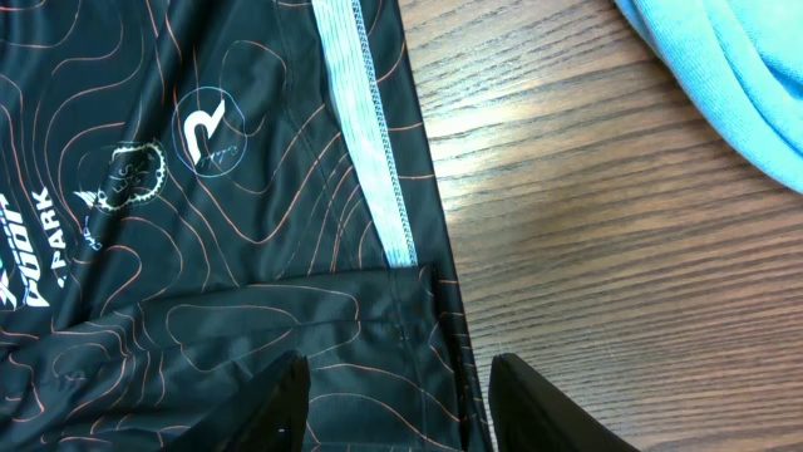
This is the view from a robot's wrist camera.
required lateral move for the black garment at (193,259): Left
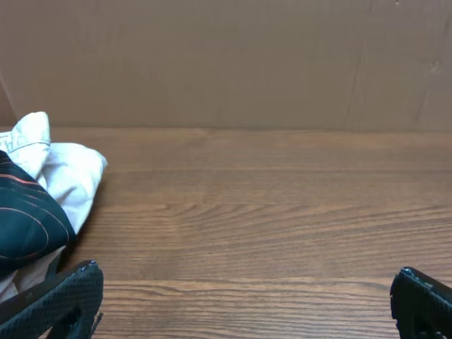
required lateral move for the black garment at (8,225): Left
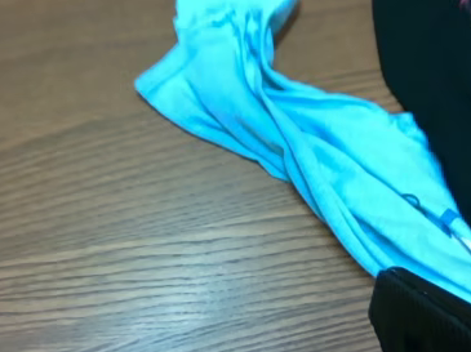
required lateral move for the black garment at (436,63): Right
